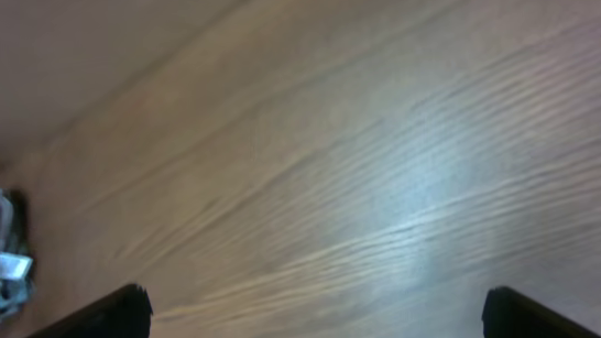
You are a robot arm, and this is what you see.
**Question:** Which is farther from the spot the photo was taken from, pixel 25,250 or pixel 230,28? Return JSON.
**Answer:** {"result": "pixel 25,250"}

**Question:** does the camera sit more than 34 centimeters from pixel 204,167
Return JSON.
**Answer:** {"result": true}

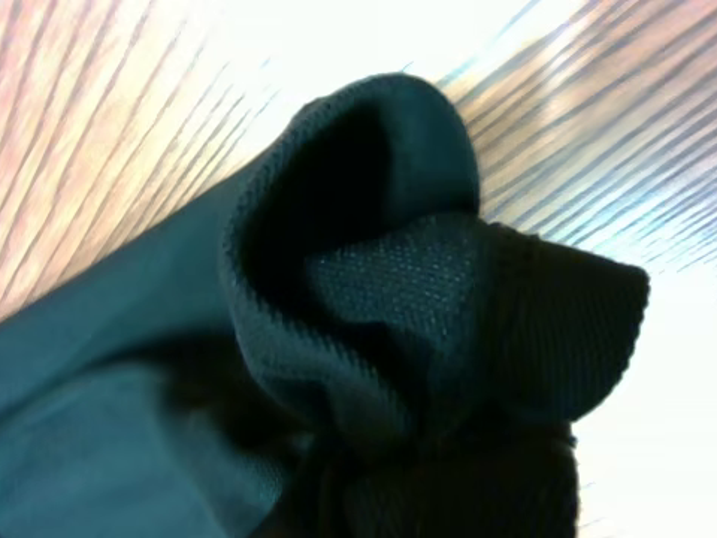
**Question:** Which is farther from the spot the photo was taken from, pixel 575,23 or pixel 211,50? Return JSON.
**Answer:** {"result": "pixel 211,50"}

**Question:** does the camera sit more than 30 centimeters from pixel 539,195
Return JSON.
**Answer:** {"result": false}

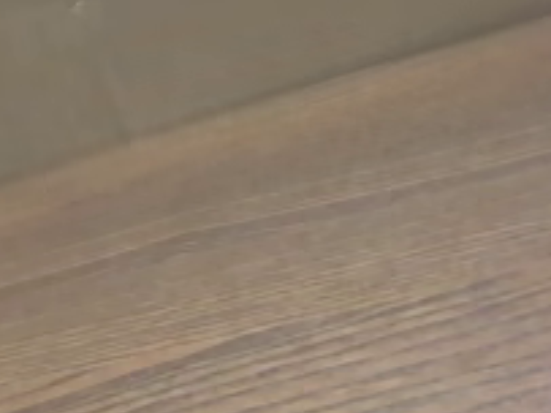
**Question:** Which is farther from the spot the photo was taken from, pixel 470,275 or pixel 413,158? Return JSON.
**Answer:** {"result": "pixel 413,158"}

**Question:** does the camera sit more than 22 centimeters from pixel 370,137
Return JSON.
**Answer:** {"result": true}

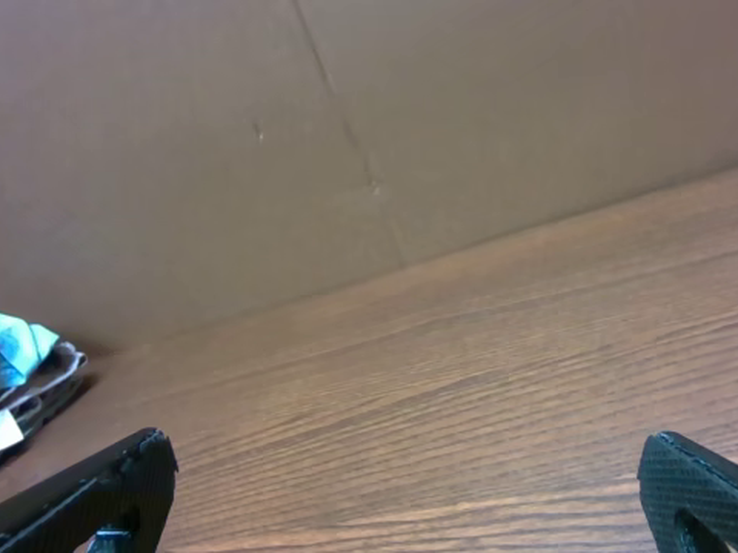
**Question:** Which is farther from the spot the photo was taken from, pixel 8,117 or pixel 540,254? Return JSON.
**Answer:** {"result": "pixel 8,117"}

**Question:** does the camera sit more than 80 centimeters from pixel 377,395
Return JSON.
**Answer:** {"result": false}

